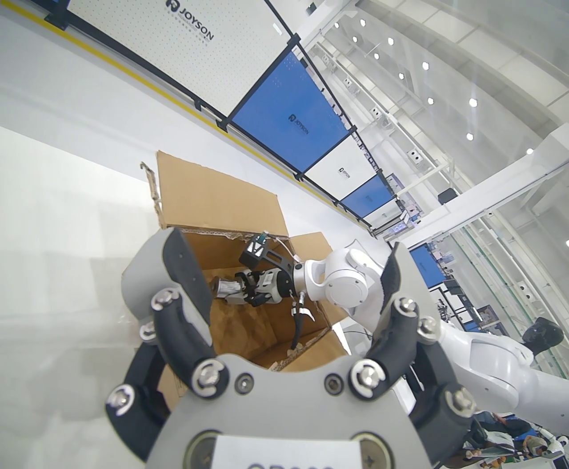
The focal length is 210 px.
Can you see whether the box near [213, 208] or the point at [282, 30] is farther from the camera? the point at [282, 30]
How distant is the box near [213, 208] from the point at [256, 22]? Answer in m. 2.2 metres
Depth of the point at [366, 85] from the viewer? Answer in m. 5.6 metres
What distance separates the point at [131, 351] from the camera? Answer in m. 0.3 metres
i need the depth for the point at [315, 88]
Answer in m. 2.3 metres
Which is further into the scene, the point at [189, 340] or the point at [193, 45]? the point at [193, 45]
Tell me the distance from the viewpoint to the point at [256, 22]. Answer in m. 1.7 metres
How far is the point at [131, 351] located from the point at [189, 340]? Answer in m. 0.3 metres
